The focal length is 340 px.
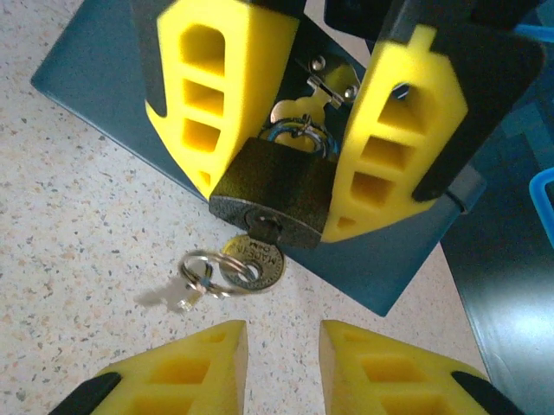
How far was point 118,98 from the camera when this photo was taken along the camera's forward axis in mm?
118

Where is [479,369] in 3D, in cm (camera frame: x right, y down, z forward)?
(31.2, 24.6, 51.9)

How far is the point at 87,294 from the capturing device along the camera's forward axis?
17.8 centimetres

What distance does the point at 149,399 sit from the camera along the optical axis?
5.8 centimetres

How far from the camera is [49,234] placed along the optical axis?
6.88 inches

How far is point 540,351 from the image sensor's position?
0.491 m

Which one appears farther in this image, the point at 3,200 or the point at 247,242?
the point at 3,200

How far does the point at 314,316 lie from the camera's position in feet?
0.966

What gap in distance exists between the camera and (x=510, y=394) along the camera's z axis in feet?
1.702

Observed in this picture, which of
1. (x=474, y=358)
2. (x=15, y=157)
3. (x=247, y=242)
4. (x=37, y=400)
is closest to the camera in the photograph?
(x=247, y=242)

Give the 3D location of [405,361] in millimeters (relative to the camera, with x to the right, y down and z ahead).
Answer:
(26, 31, 69)

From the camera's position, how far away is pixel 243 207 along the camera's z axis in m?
0.088

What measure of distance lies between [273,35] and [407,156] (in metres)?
0.038

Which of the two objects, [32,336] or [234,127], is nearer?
[234,127]

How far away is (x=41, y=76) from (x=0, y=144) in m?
0.087

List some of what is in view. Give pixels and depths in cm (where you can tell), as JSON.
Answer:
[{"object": "split ring", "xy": [202, 272]}, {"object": "small metal fitting", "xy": [330, 82]}, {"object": "speckled worktop", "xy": [79, 259], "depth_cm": 18.0}, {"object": "key", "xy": [258, 262], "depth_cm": 10.2}, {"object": "box", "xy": [95, 69], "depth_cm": 11.6}, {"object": "padlock", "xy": [273, 201], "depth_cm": 8.5}]

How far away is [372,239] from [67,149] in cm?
17.6

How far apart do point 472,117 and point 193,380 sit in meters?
0.076
